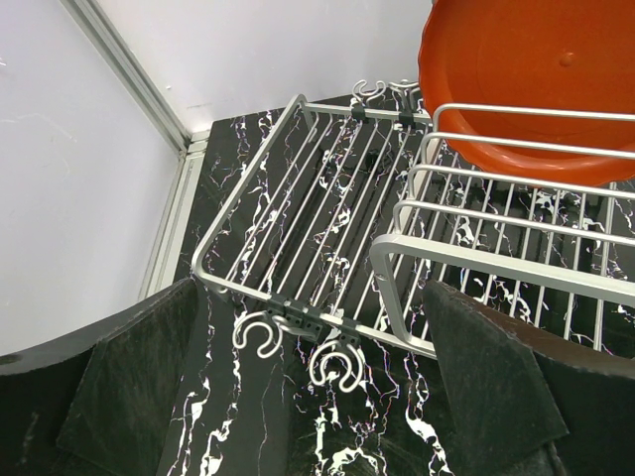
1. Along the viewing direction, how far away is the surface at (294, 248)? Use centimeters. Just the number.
52.1
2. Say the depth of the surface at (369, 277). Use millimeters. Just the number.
471
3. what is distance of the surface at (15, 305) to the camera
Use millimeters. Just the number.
413
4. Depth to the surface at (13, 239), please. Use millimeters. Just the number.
416
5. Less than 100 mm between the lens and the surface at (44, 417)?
yes
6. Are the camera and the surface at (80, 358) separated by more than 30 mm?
yes
